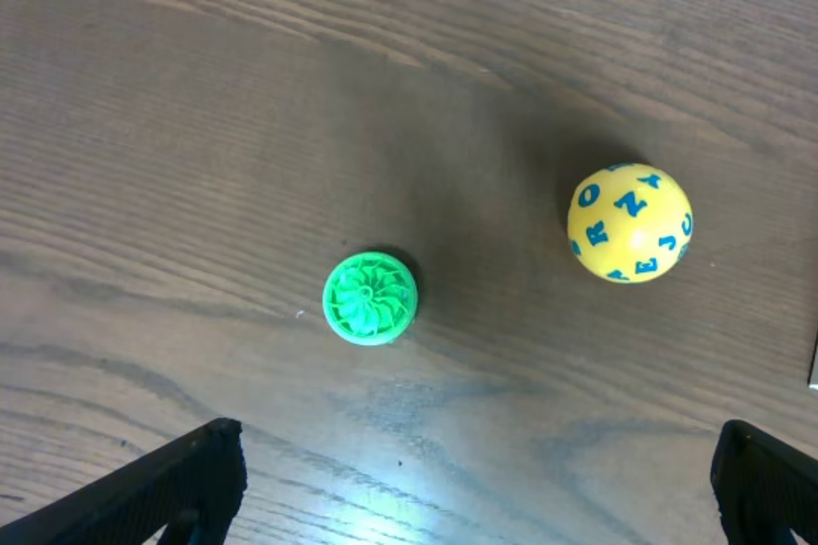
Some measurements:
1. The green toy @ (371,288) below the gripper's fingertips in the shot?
No.
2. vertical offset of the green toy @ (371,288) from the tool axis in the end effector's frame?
5.3 centimeters down.
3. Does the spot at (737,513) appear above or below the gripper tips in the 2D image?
Below.
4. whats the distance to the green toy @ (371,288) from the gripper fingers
18.3 centimeters.
